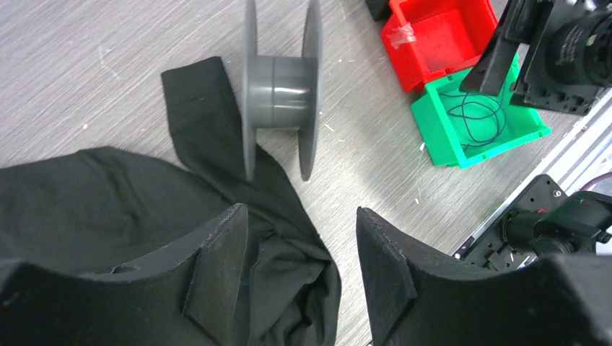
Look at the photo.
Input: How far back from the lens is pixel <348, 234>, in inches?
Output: 17.8 in
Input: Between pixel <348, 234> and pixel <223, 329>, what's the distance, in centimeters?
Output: 36.1 cm
